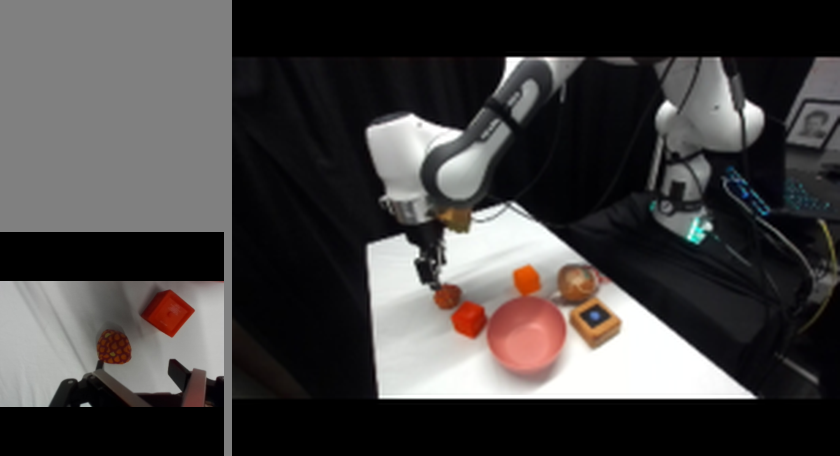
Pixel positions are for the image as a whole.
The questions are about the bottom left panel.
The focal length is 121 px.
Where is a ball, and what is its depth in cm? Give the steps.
Pixel: (113, 346)
Edge pixels: (97, 346), (130, 346)
Span in pixels = 130 - 97 = 33 px
Physical span ≈ 6.0 cm
Depth = focal length · physical span / span in pixels = 121 · 6.0 / 33 = 22.0 cm
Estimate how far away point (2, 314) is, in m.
0.24
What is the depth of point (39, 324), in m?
0.25
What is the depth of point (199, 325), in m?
0.25
